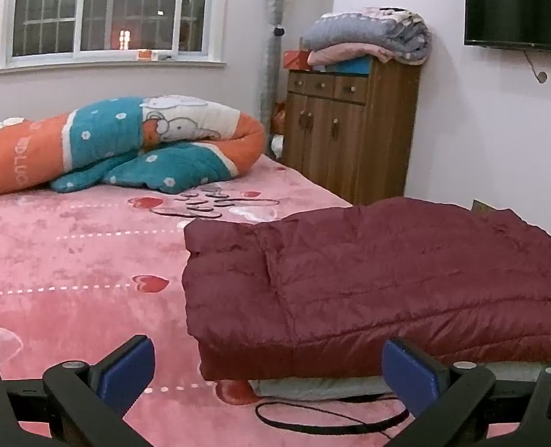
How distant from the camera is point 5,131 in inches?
33.48

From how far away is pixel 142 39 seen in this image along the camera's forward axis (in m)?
2.242

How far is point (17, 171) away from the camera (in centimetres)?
81.7

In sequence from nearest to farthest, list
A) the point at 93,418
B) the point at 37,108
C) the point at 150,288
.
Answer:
the point at 93,418, the point at 150,288, the point at 37,108

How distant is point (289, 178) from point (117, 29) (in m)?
1.804

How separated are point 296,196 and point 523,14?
996 mm

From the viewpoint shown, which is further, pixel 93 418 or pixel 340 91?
pixel 340 91

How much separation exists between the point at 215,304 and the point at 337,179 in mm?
1661

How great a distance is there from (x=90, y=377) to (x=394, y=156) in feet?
5.878

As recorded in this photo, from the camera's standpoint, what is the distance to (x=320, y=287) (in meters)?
0.348

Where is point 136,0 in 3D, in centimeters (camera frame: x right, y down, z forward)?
(-82.5, -134.6, 214.8)

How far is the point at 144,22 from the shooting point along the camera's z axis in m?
2.215

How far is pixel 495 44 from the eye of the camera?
47.23 inches

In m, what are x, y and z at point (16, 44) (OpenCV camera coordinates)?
(-1.528, -1.079, 1.962)

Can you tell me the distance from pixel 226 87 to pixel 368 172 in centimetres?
111.8

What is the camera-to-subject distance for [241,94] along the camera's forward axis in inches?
96.22

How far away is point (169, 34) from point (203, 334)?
2421 mm

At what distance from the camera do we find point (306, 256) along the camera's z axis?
1.322 ft

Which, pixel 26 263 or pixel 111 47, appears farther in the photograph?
pixel 111 47

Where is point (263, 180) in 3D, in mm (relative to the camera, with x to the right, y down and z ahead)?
(-29, -108, 1044)

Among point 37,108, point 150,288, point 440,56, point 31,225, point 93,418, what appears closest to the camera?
point 93,418

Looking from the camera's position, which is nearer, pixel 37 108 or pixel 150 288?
pixel 150 288

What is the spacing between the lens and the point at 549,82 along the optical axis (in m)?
1.090
